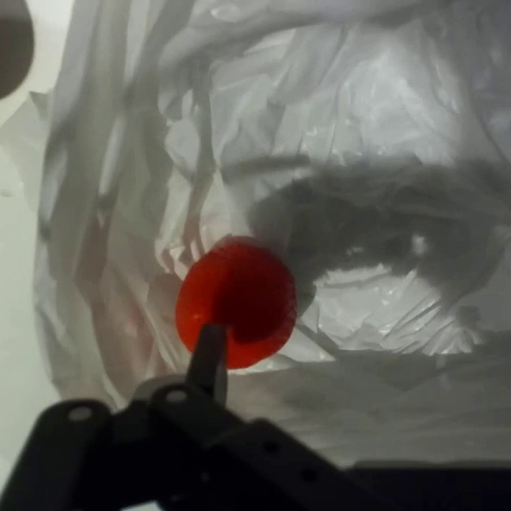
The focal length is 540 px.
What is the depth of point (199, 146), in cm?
18.0
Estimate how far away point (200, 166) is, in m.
0.184
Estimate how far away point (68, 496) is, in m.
0.086
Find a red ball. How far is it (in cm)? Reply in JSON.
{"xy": [244, 287], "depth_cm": 17.9}
